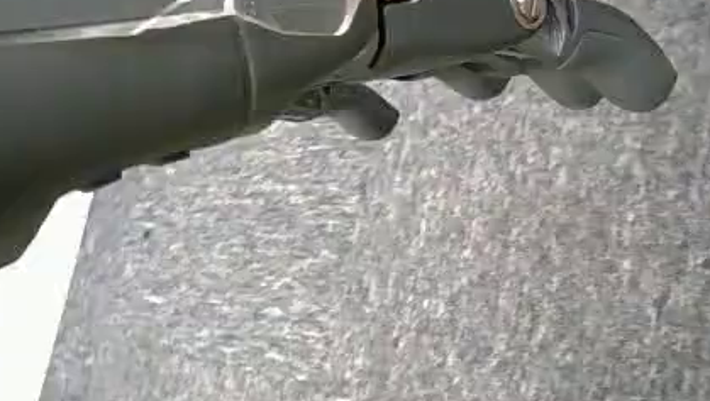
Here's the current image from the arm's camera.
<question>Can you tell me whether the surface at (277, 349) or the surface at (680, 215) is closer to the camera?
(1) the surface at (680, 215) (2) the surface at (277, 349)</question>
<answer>1</answer>
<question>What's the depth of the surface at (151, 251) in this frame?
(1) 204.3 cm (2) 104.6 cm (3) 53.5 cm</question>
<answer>2</answer>
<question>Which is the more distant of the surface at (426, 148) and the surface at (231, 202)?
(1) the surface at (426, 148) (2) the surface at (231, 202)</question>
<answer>2</answer>
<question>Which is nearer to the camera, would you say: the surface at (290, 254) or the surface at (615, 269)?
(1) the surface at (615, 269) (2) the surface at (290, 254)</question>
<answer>1</answer>
